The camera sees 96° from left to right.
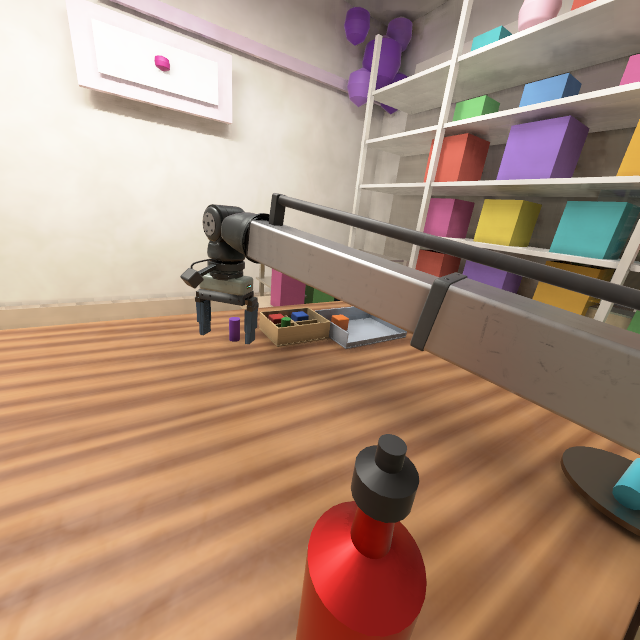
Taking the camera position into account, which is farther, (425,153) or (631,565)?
(425,153)

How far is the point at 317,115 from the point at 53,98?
2292 millimetres

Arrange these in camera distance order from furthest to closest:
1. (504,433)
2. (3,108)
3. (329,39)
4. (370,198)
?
1. (370,198)
2. (329,39)
3. (3,108)
4. (504,433)

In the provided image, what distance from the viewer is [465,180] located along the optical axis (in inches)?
88.72

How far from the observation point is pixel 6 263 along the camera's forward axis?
90.53 inches

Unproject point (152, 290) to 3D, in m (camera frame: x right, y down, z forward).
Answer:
(-1.696, -0.299, 2.914)

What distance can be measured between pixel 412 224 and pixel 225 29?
2447mm

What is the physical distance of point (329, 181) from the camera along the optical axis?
3520 mm

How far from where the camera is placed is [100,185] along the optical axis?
2433mm

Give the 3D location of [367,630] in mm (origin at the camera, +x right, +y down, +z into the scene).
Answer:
(20, 130, 120)

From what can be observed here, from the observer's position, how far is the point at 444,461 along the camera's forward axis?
0.410 metres

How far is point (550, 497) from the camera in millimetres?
371

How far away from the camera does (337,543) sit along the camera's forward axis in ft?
0.465

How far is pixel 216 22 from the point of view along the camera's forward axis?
96.98 inches

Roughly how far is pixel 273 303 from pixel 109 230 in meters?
1.933

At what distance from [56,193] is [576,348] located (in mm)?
3287

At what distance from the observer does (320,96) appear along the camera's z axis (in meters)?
3.121

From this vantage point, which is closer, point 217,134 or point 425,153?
point 217,134

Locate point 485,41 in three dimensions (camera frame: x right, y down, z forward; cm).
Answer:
(114.1, -192.0, 198.4)

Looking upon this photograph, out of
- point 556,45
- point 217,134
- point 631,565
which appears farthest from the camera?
point 217,134

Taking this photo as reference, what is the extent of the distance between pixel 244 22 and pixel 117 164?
1.696 m

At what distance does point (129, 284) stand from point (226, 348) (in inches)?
106.86

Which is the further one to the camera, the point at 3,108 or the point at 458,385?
the point at 3,108
